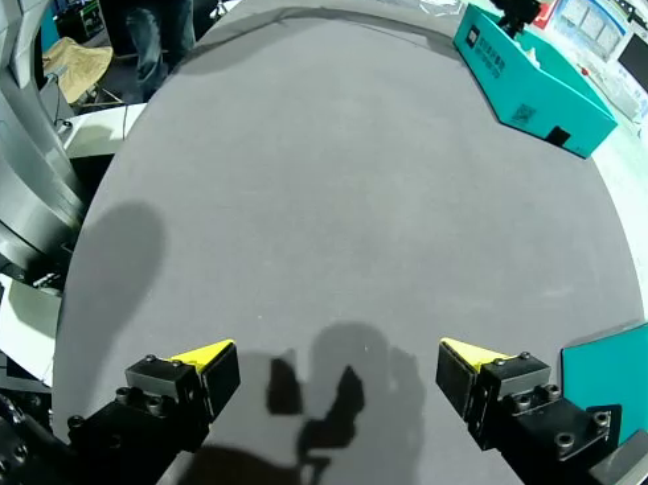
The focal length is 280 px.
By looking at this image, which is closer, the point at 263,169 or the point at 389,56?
the point at 263,169

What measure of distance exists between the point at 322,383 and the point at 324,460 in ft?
0.24

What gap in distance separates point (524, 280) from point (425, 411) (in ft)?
0.65

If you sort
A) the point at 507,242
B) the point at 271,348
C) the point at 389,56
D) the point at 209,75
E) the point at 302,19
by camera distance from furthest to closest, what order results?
the point at 302,19 → the point at 389,56 → the point at 209,75 → the point at 507,242 → the point at 271,348

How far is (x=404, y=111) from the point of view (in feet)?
1.26

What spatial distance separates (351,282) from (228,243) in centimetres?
12.8

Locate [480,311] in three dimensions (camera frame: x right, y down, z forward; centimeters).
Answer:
(16.6, 7.3, 25.9)

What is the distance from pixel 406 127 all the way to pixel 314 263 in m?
0.24

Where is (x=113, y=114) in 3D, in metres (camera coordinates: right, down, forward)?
(-0.693, -0.416, 0.650)

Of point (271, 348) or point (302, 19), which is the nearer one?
point (271, 348)

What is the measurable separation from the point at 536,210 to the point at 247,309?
40.7 cm

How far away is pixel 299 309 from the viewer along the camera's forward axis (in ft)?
0.82

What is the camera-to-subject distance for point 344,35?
19.59 inches

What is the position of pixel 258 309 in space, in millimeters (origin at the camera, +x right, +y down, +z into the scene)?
(-60, 61, 247)

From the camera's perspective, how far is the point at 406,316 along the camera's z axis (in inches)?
9.99

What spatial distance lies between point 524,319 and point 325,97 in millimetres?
404

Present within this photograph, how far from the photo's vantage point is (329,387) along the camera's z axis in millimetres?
221

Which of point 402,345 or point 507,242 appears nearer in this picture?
point 402,345

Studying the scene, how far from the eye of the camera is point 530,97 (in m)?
0.34

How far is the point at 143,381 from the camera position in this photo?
6.5 centimetres

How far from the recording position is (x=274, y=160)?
1.050 ft

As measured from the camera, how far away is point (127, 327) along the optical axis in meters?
0.22

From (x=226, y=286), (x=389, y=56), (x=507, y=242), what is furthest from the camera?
(x=389, y=56)
